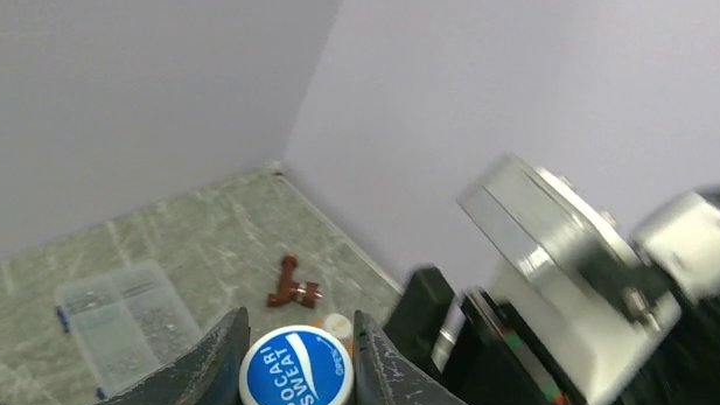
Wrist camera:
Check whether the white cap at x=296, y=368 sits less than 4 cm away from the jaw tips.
Yes.

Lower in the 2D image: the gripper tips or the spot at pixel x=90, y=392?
The spot at pixel x=90, y=392.

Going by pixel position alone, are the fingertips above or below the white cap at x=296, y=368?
Above.

